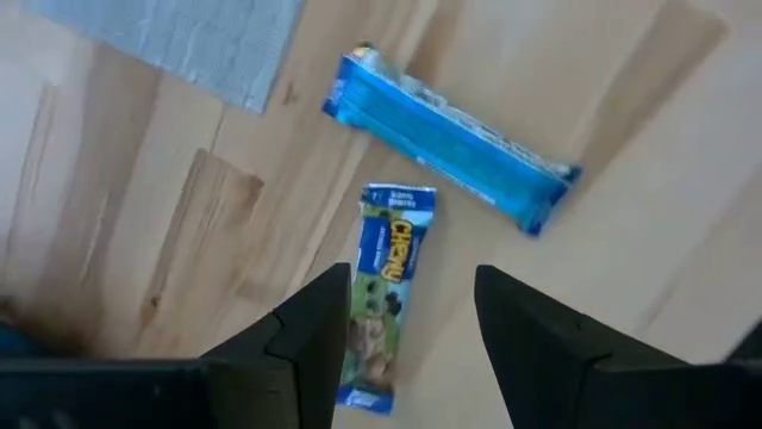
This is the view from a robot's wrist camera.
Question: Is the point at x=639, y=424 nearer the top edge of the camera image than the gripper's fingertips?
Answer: no

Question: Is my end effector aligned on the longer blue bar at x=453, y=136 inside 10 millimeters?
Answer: no

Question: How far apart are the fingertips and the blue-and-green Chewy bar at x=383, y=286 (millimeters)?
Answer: around 104 millimeters

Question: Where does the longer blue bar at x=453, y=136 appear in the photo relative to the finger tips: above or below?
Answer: above

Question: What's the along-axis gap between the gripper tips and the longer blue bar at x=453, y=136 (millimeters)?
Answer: around 93 millimeters

